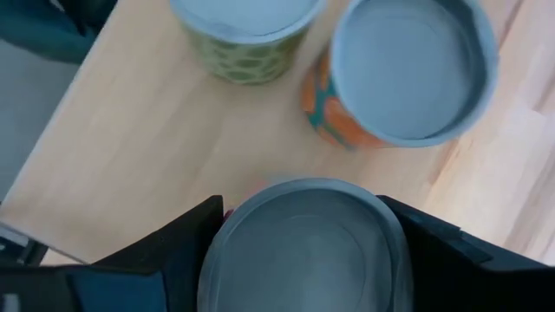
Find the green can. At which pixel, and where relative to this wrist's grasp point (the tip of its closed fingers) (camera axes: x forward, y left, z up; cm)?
(247,31), offset (-0.9, 2.1, 6.4)

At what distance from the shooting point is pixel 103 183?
5.68 inches

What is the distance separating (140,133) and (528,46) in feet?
1.41

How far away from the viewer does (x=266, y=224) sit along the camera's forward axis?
3.51 inches

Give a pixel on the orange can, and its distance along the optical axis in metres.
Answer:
[403,78], 0.106 metres

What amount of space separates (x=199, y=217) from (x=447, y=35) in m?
0.11

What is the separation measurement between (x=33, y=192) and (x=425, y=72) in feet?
0.62

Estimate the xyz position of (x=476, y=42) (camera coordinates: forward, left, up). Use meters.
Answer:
(0.105, -0.076, 0.043)

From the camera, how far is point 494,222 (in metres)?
0.33

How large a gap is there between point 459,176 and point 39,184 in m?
0.38

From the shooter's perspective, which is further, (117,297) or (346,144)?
(346,144)

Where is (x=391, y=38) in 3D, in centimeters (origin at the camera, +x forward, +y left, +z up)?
(10.5, -4.3, 4.5)

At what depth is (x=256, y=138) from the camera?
15.3 centimetres

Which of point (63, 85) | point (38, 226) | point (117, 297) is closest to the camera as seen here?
point (117, 297)

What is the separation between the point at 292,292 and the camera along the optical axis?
92 millimetres

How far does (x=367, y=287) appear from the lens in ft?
0.31

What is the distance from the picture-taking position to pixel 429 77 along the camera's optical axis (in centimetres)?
10.6

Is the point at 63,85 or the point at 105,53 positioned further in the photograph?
the point at 63,85

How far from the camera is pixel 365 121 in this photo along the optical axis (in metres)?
0.10
